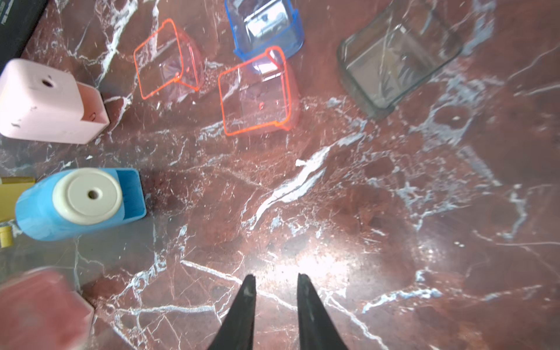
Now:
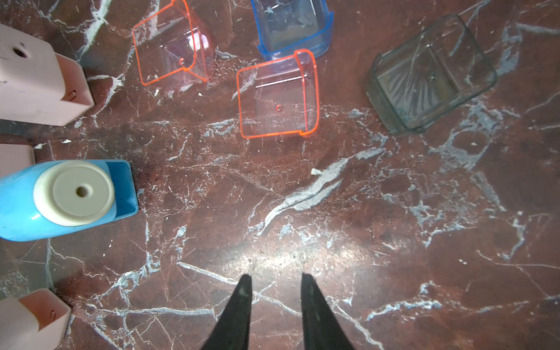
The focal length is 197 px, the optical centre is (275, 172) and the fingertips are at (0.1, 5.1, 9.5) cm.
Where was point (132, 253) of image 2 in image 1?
[142, 254]
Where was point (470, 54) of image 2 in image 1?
[441, 29]
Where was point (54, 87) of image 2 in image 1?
[75, 109]
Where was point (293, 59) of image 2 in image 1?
[265, 57]
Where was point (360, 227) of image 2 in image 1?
[347, 215]
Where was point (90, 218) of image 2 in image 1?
[101, 218]
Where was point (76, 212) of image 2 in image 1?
[88, 212]
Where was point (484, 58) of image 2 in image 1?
[457, 30]
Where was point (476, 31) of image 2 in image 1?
[445, 6]
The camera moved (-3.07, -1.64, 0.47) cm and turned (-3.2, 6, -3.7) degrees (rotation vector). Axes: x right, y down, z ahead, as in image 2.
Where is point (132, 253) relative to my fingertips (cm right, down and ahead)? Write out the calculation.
In image 1: (142, 254)
Lens distortion: small
Corrected for the turn = (142, 254) rotated by (3.2, -6, 3.7) degrees = (108, 238)
Parallax in x = 108 - 132 = -24 px
Pixels from centre = 108 - 275 = -167 px
Depth = (focal length * move right - pixels from centre * move ahead) / parallax = (197 * (-3.07) - (-167) * 0.47) / (-24) = (-604.79 - (-78.49)) / (-24) = -526.3 / (-24) = 21.9 cm
Right of the camera ~ -15.9 cm
Down from the camera ~ 8.5 cm
From the fingertips = (right, down, depth) - fingertips = (-15.9, 8.5, 21.9) - (0.1, 5.1, 9.5) = (-16.0, 3.4, 12.4) cm
Is that point where the fingertips would close? no
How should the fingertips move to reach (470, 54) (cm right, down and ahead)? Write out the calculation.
In image 1: (441, 29)
Lens distortion: small
Corrected for the turn = (441, 29) rotated by (3.2, -6, 3.7) degrees = (423, 34)
Parallax in x = 423 - 470 = -47 px
Pixels from centre = 423 - 275 = 148 px
Depth = (focal length * move right - pixels from centre * move ahead) / parallax = (197 * (-3.07) - 148 * 0.47) / (-47) = (-604.79 - 69.56) / (-47) = -674.35 / (-47) = 14.3 cm
Right of the camera ~ 14.3 cm
Down from the camera ~ -7.9 cm
From the fingertips = (right, down, depth) - fingertips = (14.3, -7.9, 14.3) - (0.1, 5.1, 9.5) = (14.2, -13.0, 4.8) cm
Is that point where the fingertips would close? no
